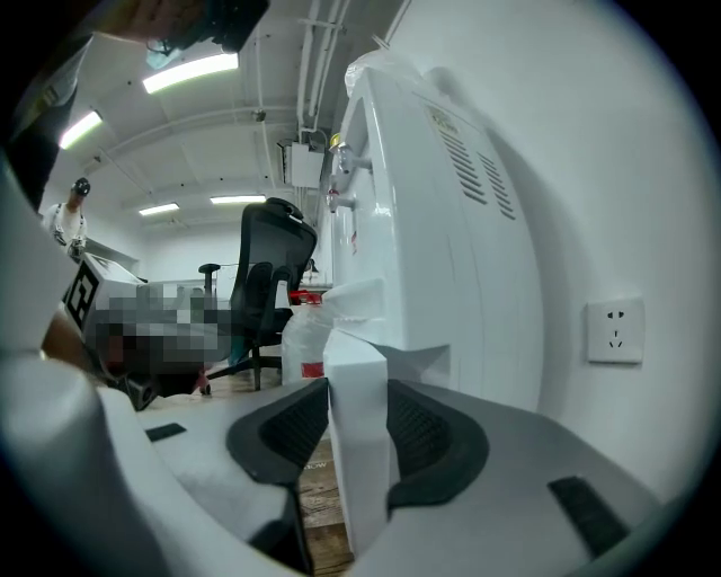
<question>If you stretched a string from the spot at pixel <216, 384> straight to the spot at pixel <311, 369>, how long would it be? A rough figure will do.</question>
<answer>0.80 m</answer>
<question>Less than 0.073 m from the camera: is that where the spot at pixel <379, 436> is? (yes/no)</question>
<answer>no</answer>
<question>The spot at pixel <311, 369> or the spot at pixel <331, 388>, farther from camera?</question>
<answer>the spot at pixel <311, 369></answer>
